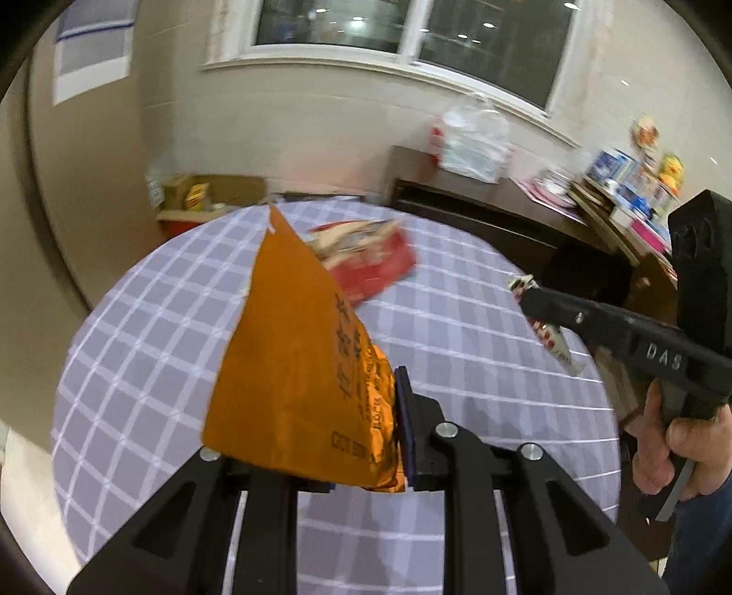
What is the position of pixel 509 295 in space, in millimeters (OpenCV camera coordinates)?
(174, -13, 317)

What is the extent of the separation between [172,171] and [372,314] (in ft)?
4.672

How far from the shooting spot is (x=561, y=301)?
0.131 m

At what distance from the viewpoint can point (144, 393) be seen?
154 millimetres

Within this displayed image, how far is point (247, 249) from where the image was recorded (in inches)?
11.09

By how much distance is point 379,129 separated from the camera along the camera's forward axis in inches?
36.79

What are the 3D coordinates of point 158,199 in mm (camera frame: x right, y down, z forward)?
(-915, -464, 907)

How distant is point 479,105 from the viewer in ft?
2.569

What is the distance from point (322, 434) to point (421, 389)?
167 millimetres

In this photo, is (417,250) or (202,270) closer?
(202,270)

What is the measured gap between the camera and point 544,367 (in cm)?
24.8

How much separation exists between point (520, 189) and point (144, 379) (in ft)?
3.998

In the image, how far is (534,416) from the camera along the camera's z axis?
20.6 cm

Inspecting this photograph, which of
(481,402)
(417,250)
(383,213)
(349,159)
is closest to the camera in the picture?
(481,402)

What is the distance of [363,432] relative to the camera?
0.245ft

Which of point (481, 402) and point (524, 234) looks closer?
point (481, 402)

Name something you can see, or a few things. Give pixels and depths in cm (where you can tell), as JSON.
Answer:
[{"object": "white plastic bag", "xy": [471, 142], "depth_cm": 75.2}, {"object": "orange foil bag", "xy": [297, 366]}, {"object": "dark wooden sideboard", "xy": [480, 210], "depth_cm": 74.4}, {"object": "round checked table", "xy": [457, 329], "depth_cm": 26.1}]

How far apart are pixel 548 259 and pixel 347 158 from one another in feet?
2.794
